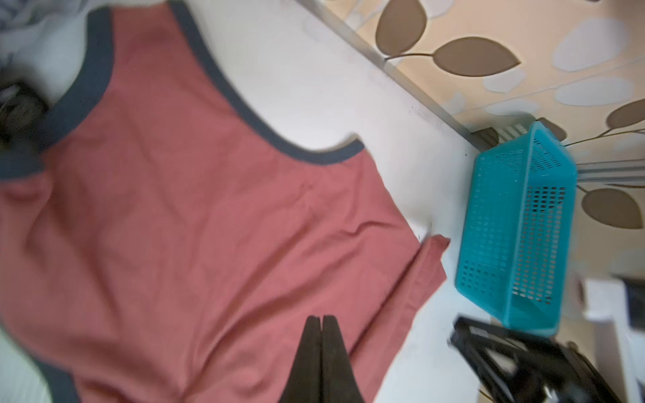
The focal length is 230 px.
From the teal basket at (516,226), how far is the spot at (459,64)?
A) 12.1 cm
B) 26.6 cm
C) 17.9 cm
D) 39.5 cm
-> B
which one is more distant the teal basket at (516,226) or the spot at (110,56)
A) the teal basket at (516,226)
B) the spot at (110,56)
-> A
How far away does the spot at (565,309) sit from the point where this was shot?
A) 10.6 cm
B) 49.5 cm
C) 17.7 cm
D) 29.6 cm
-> B
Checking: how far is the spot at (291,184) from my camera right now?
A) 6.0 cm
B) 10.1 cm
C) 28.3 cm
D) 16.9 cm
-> C
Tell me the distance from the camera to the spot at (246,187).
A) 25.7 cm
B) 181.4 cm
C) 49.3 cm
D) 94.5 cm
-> A
